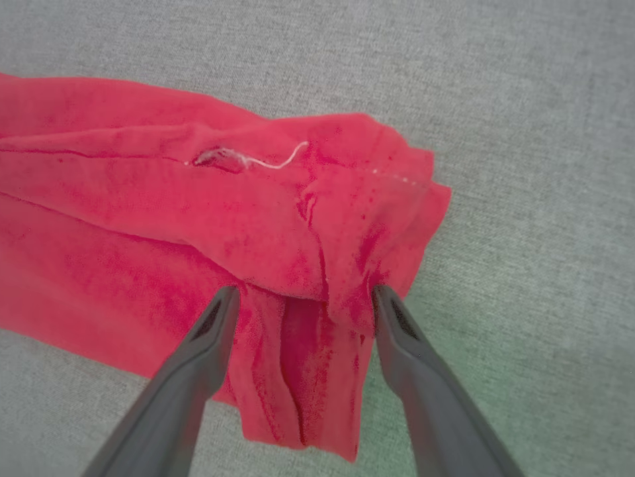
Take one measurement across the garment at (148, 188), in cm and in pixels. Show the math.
True size ~ 12.6 cm
Edges: (111, 365), (169, 89)
Size in pixels = sqrt((169 - 111)**2 + (365 - 89)**2) = 282 px
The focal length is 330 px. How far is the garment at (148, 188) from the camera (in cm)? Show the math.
Depth = focal length * true size / size in pixels = 330 * 12.6 / 282 = 14.7 cm
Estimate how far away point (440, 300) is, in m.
0.118
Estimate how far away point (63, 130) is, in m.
0.159
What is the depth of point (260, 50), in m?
0.152
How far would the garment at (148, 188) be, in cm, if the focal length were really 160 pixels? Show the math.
Depth = focal length * true size / size in pixels = 160 * 12.6 / 282 = 7.1 cm
